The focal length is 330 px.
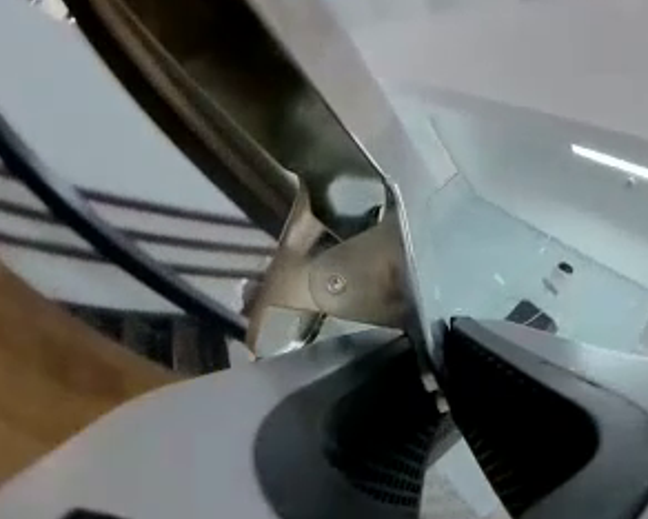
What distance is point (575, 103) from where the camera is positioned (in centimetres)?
125.3

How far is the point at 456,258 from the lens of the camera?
12.070ft

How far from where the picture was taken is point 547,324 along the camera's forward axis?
3.507ft

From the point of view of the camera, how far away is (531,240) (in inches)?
122.22

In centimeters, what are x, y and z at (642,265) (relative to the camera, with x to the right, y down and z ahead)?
(276.0, 26.6, 218.2)

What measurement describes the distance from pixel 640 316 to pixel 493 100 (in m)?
2.297

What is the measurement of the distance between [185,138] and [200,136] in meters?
0.020

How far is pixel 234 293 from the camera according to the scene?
2.425 m

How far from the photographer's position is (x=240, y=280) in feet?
7.865

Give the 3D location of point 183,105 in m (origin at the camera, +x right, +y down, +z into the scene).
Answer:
(-0.179, -0.171, 0.387)

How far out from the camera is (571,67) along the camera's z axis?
1378 mm

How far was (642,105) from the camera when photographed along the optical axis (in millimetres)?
956

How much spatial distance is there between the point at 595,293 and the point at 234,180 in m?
3.265

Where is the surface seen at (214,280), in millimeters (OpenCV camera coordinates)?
(-708, 149, 2329)

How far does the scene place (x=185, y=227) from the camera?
6.749 feet

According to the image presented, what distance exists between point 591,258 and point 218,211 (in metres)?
3.186

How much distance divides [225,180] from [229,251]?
1837mm
